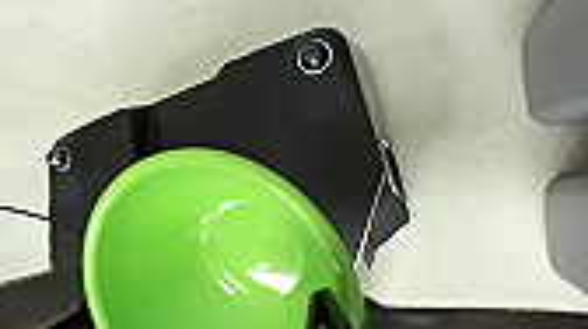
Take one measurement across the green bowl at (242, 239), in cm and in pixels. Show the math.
True size ≈ 12.0 cm
Opposite edges: (85, 239), (337, 239)
Size in pixels = 337 - 85 = 252 px
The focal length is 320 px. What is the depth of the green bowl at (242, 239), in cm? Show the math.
Distance from the camera = focal length × true size / size in pixels = 320 × 12.0 / 252 = 15.2 cm
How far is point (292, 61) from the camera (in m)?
0.486
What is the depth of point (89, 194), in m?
0.601
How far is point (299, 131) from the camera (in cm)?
47.4
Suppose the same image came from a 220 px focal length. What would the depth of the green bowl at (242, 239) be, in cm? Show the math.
Distance from the camera = focal length × true size / size in pixels = 220 × 12.0 / 252 = 10.5 cm
